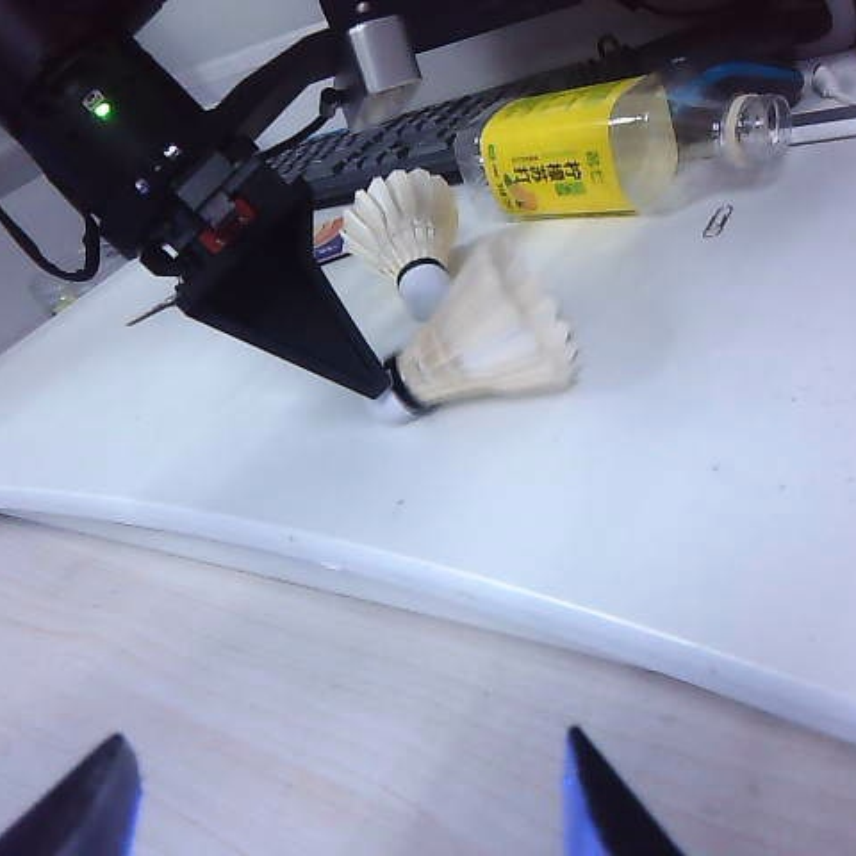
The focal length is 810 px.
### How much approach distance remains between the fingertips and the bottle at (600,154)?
345 mm.

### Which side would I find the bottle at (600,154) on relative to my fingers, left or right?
Right.

